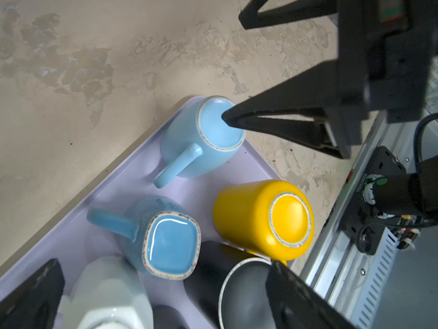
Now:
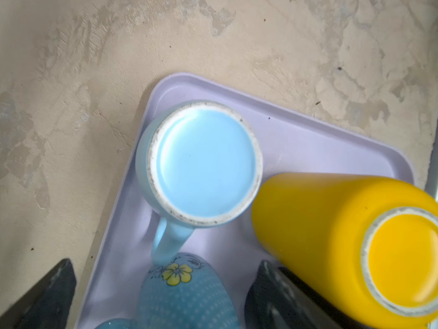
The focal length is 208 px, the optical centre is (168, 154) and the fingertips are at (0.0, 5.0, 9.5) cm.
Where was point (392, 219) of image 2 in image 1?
[282, 197]
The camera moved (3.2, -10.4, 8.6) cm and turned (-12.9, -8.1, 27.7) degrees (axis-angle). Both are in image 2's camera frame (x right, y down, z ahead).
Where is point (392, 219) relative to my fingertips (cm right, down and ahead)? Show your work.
In image 1: (282, 197)
Lens distortion: small
With the camera's turn undone = (282, 197) rotated by (12.9, 8.1, -27.7) degrees = (320, 82)
Disparity in y = 82 − 219 = -137 px
Pixels from centre = 82 − 154 = -72 px
Depth = (focal length × move down − pixels from centre × move ahead) ÷ disparity = (208 × (-10.4) − (-72) × 8.6) ÷ (-137) = (-2163.2 − (-619.2)) ÷ (-137) = -1544 ÷ (-137) = 11.3 cm
Right of the camera ≈ 12.2 cm
Down from the camera ≈ 3.3 cm
From the fingertips = (right, down, depth) − fingertips = (12.2, 3.3, 11.3) − (0.0, 5.0, 9.5) = (12.2, -1.7, 1.8) cm
Between the fingers? no
